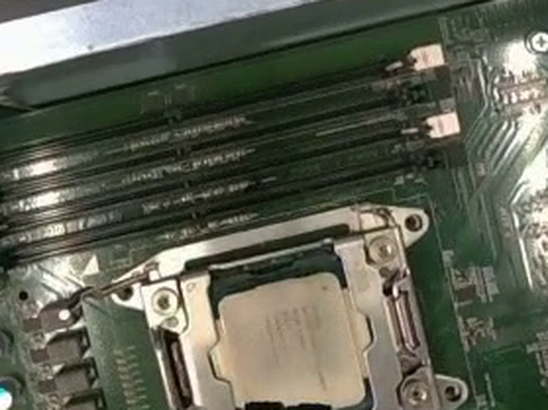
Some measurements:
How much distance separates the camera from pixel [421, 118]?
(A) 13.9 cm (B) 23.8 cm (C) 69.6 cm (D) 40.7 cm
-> (B)
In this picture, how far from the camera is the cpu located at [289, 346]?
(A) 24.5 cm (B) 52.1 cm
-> (A)
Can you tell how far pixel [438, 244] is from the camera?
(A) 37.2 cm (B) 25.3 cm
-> (B)
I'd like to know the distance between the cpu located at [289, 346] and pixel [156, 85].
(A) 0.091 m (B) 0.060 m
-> (A)
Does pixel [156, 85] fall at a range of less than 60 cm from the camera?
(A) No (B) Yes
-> (B)
